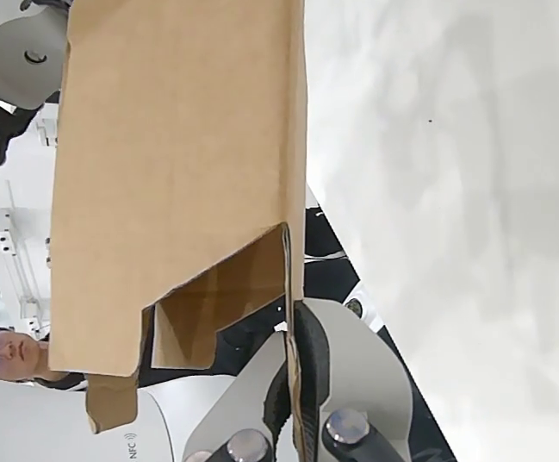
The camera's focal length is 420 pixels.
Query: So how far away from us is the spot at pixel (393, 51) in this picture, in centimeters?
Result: Depth: 31.1cm.
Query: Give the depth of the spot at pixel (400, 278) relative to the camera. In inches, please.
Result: Close to 11.8in.
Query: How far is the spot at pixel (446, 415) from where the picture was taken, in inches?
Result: About 9.9in.
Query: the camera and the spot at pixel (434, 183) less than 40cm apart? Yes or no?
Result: Yes.
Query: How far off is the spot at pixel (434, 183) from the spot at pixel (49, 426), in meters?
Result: Around 0.390m.
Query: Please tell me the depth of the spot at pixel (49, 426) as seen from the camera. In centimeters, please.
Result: 36.6cm, roughly.
